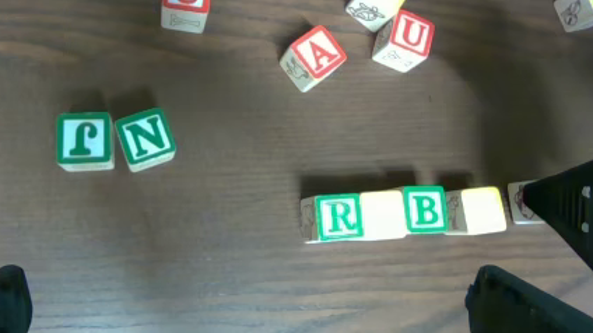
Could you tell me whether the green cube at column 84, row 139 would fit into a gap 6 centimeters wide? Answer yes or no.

yes

